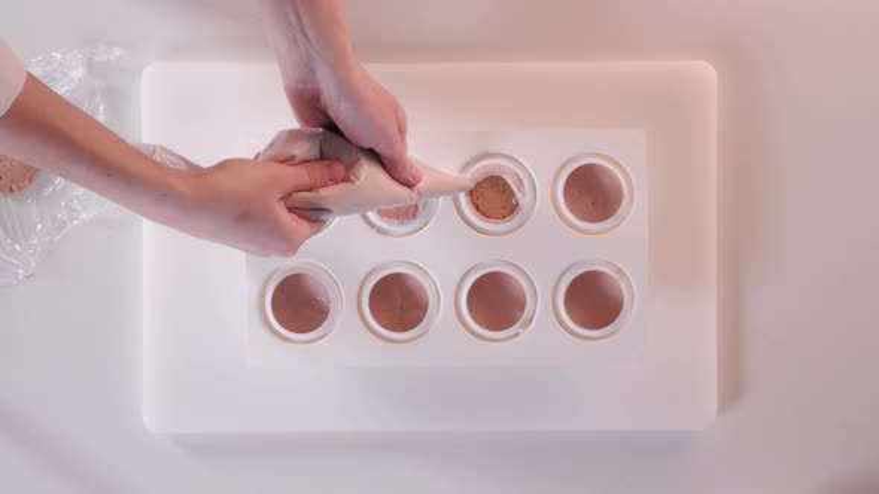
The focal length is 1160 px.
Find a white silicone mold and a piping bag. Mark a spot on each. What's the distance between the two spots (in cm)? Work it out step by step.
White silicone mold: pixel (477, 255), depth: about 86.9 cm
Piping bag: pixel (356, 176), depth: about 76.0 cm
Offset in the image plane: about 9.8 cm
Depth offset = 86.9 - 76.0 = 10.9 cm
Straight-line distance = sqrt(offset in the image plane^2 + depth offset^2) = sqrt(9.8^2 + 10.9^2) = 14.7 cm
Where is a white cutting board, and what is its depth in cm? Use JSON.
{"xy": [441, 393], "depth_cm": 89.1}
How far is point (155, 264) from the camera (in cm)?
89.1
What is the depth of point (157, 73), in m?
0.882
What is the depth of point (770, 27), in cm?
90.6
